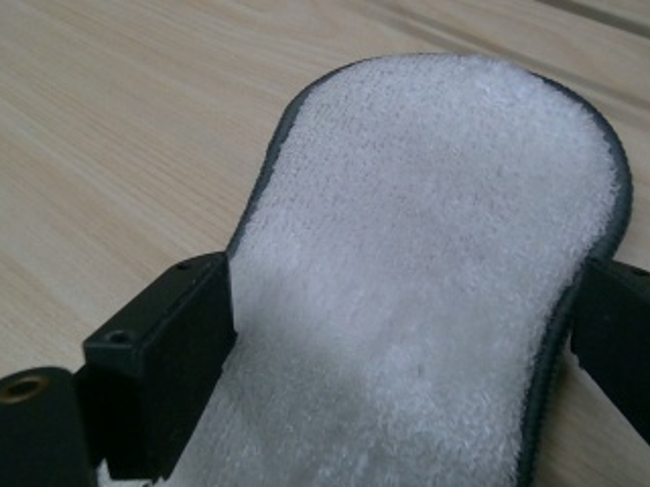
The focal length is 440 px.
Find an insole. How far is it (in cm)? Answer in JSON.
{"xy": [441, 197], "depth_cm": 10.5}
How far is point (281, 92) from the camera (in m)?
0.152
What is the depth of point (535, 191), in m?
0.101
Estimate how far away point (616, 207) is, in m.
0.097
